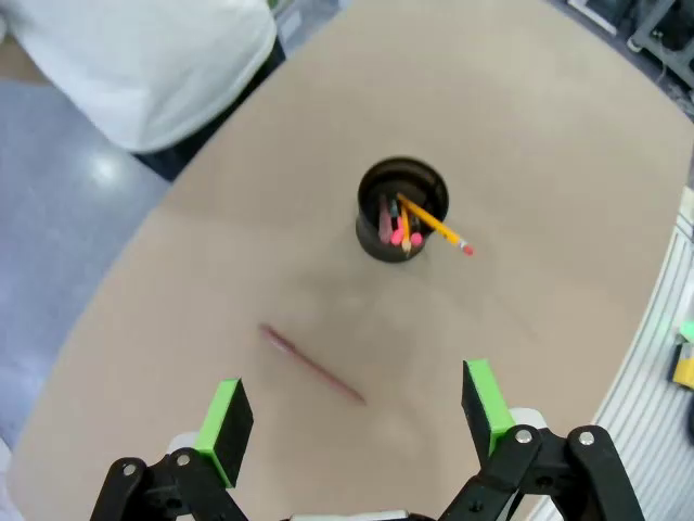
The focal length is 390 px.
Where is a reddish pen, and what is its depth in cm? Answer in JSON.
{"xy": [280, 342], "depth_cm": 41.5}
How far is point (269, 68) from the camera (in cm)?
66.1
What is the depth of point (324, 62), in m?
0.486
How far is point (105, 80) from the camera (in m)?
0.421
